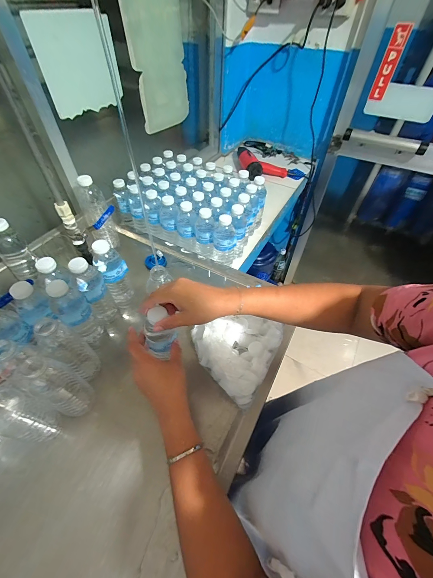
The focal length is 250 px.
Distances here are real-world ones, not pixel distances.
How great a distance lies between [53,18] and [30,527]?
35.41 inches

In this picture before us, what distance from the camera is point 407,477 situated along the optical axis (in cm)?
17.9

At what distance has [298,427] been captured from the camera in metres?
0.344

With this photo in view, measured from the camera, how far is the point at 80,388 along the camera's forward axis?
45.1 cm

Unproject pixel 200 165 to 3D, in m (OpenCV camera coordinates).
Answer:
(-0.053, -0.406, 0.815)

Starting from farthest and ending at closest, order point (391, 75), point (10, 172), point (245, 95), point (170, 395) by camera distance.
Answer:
point (245, 95), point (391, 75), point (10, 172), point (170, 395)

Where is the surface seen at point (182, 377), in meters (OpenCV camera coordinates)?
(-0.052, 0.135, 0.377)

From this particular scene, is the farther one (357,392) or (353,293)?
(353,293)

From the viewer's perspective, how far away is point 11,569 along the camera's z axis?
1.166 feet

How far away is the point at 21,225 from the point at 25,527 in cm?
61.6

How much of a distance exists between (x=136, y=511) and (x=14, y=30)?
0.857 m

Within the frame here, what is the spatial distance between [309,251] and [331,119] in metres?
1.298

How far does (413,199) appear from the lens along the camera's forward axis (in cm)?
182.9

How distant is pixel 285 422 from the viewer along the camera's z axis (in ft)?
1.330

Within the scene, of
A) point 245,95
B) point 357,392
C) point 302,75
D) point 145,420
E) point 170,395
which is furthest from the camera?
point 245,95

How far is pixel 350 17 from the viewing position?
84.5 centimetres

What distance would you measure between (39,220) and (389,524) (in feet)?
2.701

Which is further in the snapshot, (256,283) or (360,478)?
(256,283)

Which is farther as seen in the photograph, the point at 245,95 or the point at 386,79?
the point at 245,95

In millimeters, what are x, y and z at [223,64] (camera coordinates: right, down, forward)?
(28, -875, 966)

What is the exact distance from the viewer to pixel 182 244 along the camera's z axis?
742 millimetres

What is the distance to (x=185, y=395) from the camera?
1.206 ft

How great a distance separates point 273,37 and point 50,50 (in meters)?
0.890
